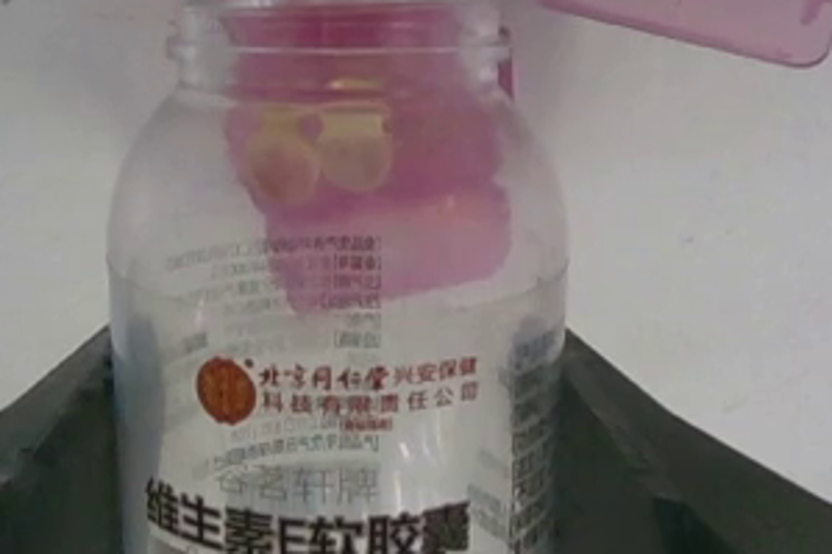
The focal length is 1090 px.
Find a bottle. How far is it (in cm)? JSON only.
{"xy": [338, 238], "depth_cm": 10.0}
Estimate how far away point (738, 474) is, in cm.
9.2
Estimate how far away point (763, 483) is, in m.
0.090
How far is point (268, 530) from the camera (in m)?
0.104
